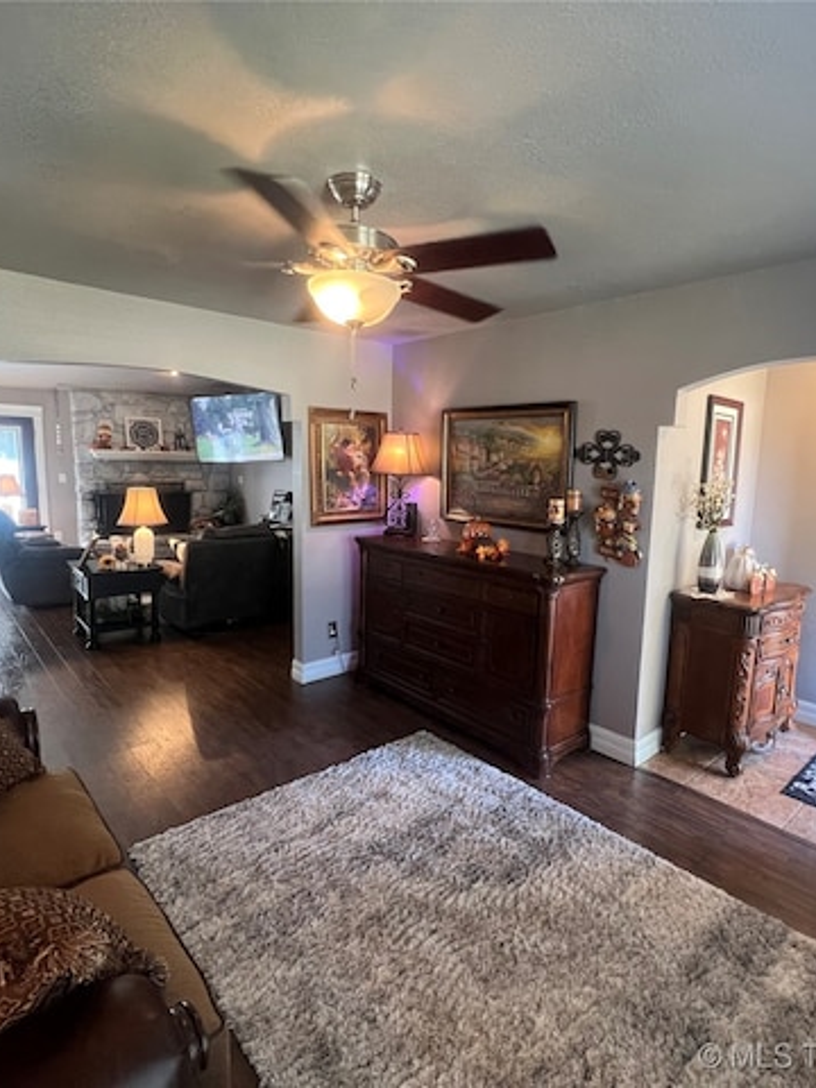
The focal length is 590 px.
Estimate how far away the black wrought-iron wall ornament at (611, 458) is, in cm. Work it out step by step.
Edge pixels: (578, 462), (620, 432)
Real size ≈ 27.9 cm
Size in the image = √((620 − 578)² + (462 − 432)²) = 52 px
Distance from the camera = focal length × real size / size in the image = 590 × 27.9 / 52 = 316.6 cm
